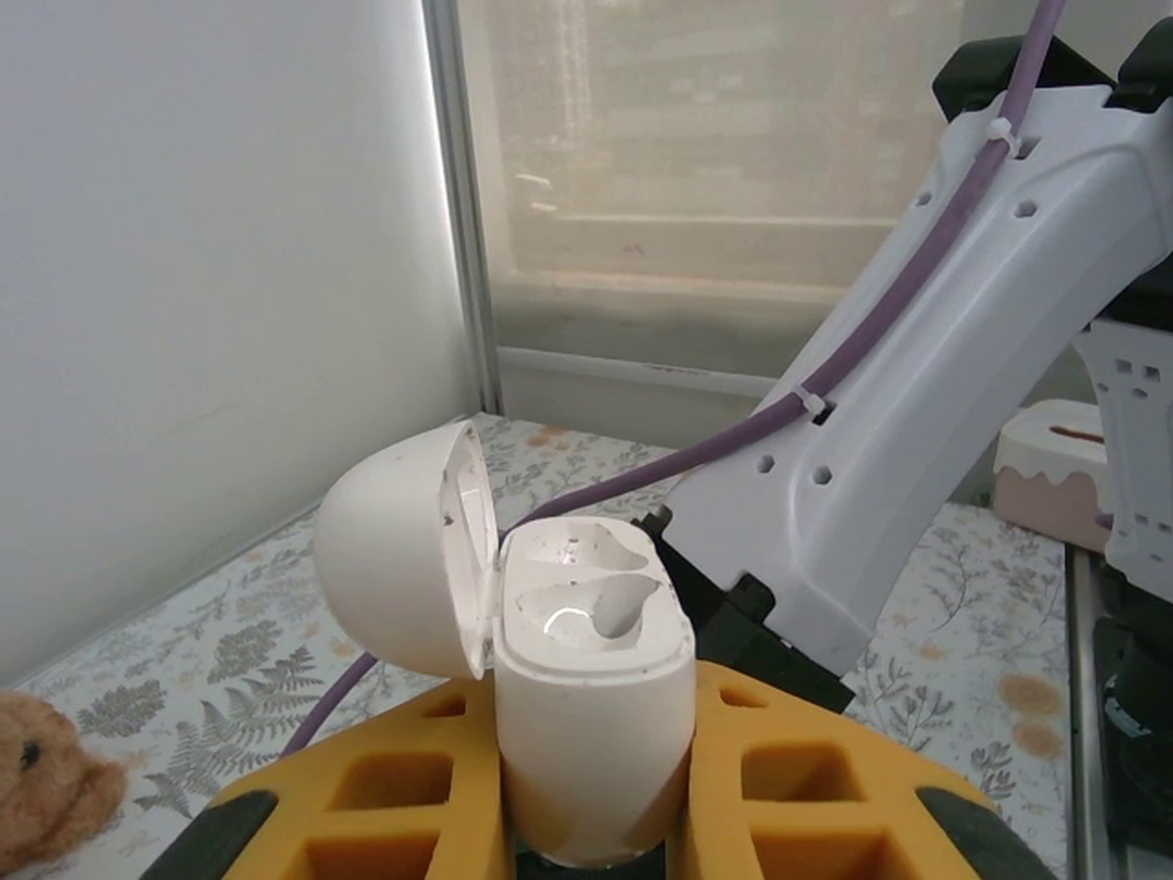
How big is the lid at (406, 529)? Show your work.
Real size: about 2.4 cm
Edges: (393, 663), (416, 437)
Apparent size = sqrt((416 - 393)^2 + (663 - 437)^2) = 227 px
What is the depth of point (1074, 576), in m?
0.61
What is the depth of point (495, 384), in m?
1.06
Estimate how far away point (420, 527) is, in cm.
6.7
